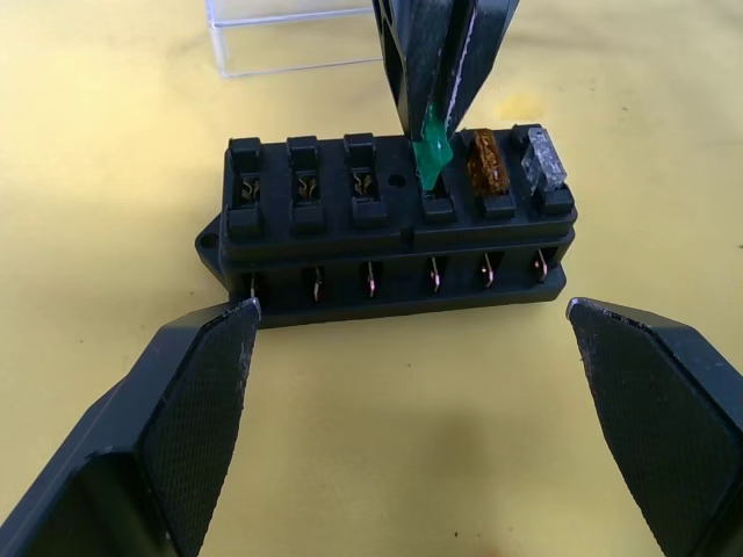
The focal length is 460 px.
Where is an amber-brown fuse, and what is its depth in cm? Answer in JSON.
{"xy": [485, 165], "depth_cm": 12.9}
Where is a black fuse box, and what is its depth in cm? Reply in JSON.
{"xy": [329, 231], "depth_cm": 12.4}
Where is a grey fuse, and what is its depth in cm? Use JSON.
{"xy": [542, 167], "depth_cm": 12.9}
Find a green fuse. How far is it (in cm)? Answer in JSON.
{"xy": [432, 151], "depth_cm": 11.5}
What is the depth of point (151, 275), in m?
0.15
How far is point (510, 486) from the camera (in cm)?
11.9
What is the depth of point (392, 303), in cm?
13.7
